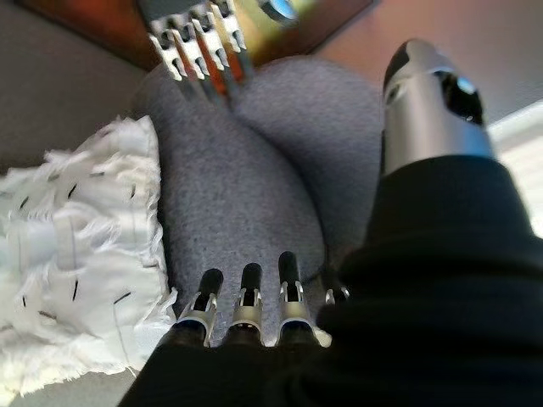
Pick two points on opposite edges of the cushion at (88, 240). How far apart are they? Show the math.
Physical size: about 36.5 cm
Edge pixels: (88, 137), (88, 371)
Size in pixels = 371 - 137 = 234 px
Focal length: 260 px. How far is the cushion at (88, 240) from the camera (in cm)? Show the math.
Depth = focal length * physical size / size in pixels = 260 * 36.5 / 234 = 40.6 cm
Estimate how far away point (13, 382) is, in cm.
40.4
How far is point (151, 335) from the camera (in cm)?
36.7
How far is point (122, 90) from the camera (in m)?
1.01
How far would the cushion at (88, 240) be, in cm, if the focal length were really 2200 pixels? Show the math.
Depth = focal length * physical size / size in pixels = 2200 * 36.5 / 234 = 343.2 cm
